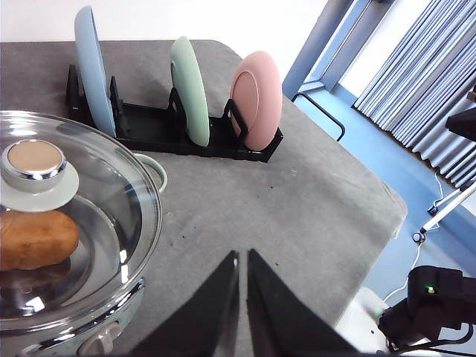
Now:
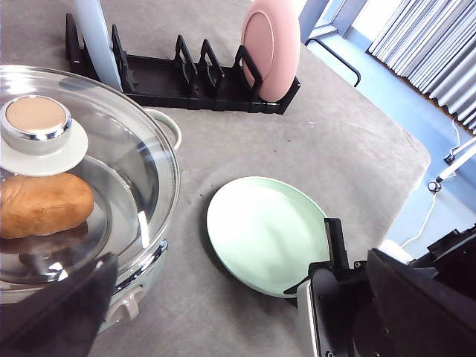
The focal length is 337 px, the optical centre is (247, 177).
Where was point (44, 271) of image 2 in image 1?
[23, 306]
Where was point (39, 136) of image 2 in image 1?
[35, 176]
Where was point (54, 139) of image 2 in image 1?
[49, 179]
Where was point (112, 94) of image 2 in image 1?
[105, 139]
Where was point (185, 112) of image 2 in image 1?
[174, 157]
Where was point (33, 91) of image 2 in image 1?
[33, 135]
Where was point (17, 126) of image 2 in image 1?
[16, 166]
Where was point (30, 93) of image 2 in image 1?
[30, 136]
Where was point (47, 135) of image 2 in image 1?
[42, 176]
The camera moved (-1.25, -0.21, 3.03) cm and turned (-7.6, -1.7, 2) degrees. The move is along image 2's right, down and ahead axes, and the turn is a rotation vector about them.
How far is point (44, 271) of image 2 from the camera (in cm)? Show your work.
In image 1: (23, 306)
Lens distortion: small
With the camera's turn undone = (23, 306) rotated by (7.6, 1.7, -2) degrees = (49, 262)
Parallax in y = 262 − 271 = -9 px, too small to triangulate
Estimated depth ≈ 34.5 cm
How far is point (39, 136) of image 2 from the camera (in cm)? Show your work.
In image 1: (35, 176)
Lens distortion: small
With the camera's turn undone = (35, 176) rotated by (7.6, 1.7, -2) degrees = (46, 139)
Parallax in x = 46 − 39 = 7 px, too small to triangulate
Estimated depth ≈ 24.5 cm
